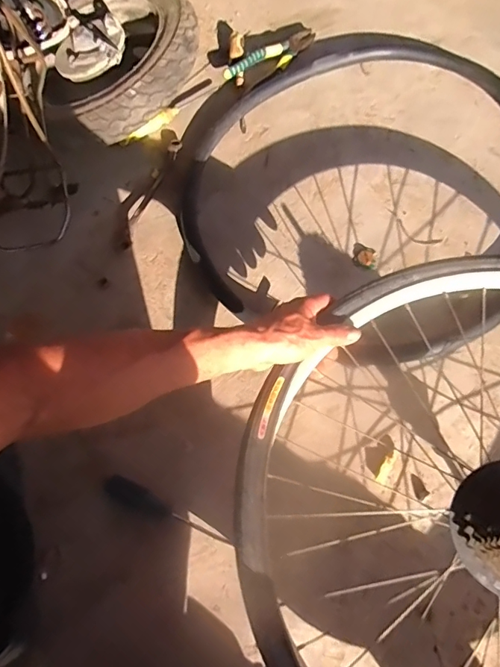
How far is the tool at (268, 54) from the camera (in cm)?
83.8
